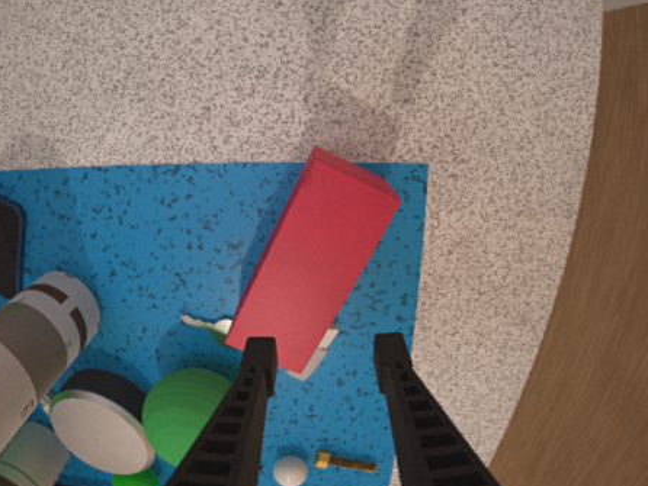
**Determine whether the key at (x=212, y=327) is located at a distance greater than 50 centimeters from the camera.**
no

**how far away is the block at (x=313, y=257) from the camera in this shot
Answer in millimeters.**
191 millimeters

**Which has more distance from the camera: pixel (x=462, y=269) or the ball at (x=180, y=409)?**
pixel (x=462, y=269)

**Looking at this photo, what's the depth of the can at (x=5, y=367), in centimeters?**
15.4 centimeters

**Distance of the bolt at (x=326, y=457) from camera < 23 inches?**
yes

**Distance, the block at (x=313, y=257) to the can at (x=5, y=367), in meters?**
0.158 meters

